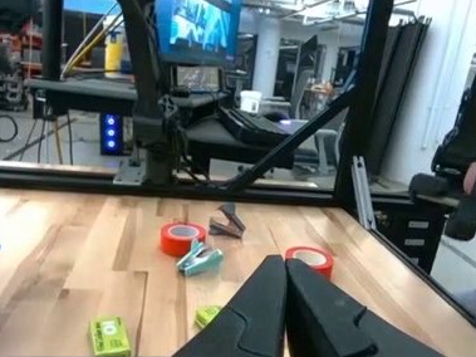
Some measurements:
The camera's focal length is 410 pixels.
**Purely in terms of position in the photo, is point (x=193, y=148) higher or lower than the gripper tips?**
higher

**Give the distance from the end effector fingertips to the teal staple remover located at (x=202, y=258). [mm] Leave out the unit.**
421

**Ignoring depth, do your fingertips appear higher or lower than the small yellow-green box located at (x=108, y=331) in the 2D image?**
higher

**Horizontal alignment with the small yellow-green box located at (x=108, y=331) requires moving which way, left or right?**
left

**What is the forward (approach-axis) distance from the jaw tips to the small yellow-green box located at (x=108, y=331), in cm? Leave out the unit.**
20.4

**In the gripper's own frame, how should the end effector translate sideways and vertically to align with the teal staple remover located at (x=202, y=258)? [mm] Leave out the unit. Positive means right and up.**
[-68, -188]

